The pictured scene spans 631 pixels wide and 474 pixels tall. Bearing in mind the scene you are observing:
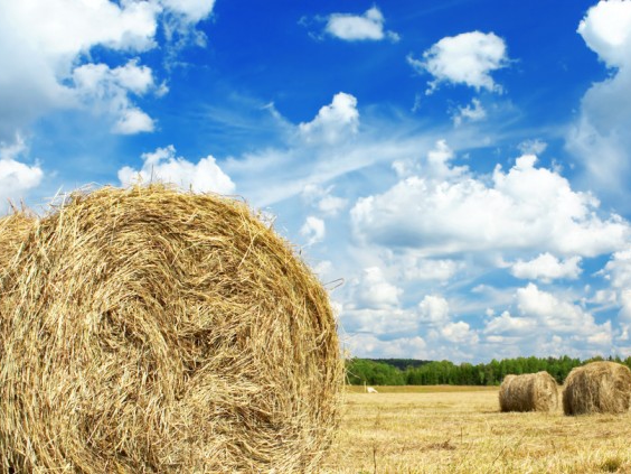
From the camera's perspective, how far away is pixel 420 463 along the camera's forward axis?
8.18 m

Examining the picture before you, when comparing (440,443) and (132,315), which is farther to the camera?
(440,443)

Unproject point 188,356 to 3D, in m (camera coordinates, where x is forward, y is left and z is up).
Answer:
(6.37, 0.95, -0.91)

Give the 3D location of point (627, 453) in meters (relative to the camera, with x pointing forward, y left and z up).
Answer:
(8.92, -3.55, -2.48)

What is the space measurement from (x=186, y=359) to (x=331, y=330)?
1.36 meters

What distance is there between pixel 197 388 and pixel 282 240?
1.45m

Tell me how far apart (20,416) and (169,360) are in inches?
43.5

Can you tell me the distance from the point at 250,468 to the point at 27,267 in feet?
7.54

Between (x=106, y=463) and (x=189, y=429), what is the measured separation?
0.65m

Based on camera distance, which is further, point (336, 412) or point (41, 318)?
point (336, 412)

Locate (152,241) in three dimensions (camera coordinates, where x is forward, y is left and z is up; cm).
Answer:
(642, 122, -3)

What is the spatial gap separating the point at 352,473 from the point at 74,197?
3.24m

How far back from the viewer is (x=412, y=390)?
61941 millimetres

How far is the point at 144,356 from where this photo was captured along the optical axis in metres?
6.17

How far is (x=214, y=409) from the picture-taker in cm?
644

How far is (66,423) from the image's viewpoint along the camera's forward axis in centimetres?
572

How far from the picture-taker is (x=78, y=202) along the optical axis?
6.20 m

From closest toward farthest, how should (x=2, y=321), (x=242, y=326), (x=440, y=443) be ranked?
(x=2, y=321) → (x=242, y=326) → (x=440, y=443)

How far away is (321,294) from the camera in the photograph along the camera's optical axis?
23.4 ft

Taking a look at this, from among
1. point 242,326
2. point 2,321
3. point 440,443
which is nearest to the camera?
point 2,321

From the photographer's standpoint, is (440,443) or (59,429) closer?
(59,429)

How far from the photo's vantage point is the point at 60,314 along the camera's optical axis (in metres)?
5.78

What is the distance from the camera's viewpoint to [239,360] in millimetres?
6572
